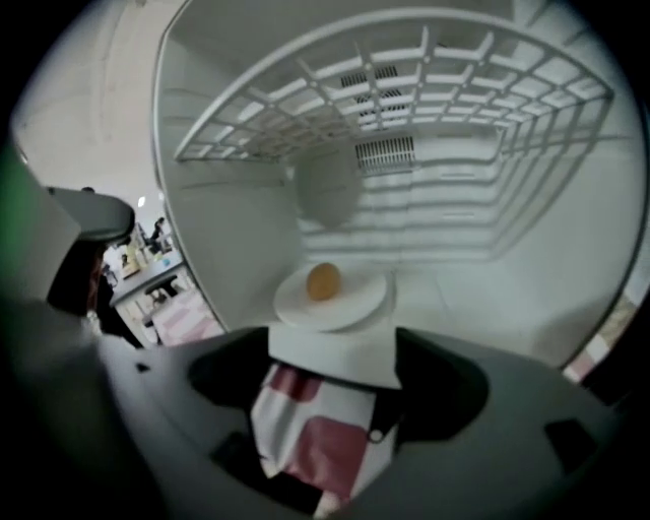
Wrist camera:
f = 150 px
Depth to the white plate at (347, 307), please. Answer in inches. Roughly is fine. 7 in.
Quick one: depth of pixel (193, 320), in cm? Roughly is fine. 27 cm.
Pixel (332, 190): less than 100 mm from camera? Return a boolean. False
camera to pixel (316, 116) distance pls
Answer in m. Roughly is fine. Its depth is about 0.11 m.
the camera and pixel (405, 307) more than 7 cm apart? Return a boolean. True
